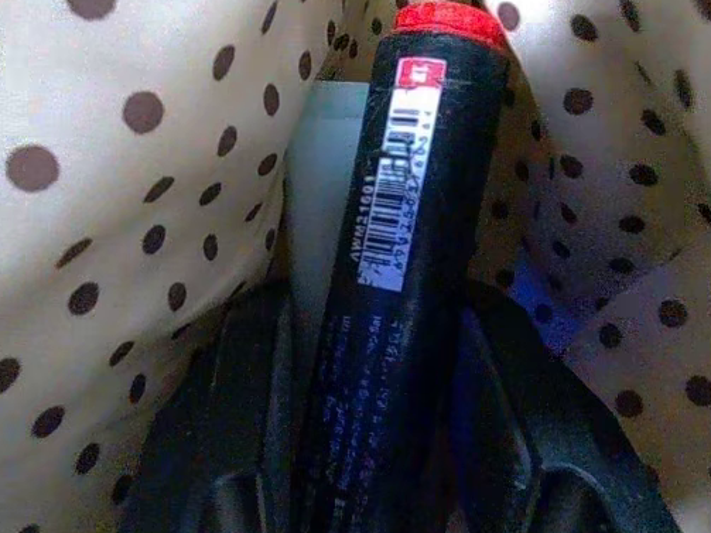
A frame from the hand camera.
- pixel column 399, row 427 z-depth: 3.1 in
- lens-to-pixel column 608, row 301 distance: 3.8 in
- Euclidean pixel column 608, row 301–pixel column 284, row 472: 2.4 in
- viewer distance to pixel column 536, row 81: 3.3 in
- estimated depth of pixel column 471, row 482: 2.9 in
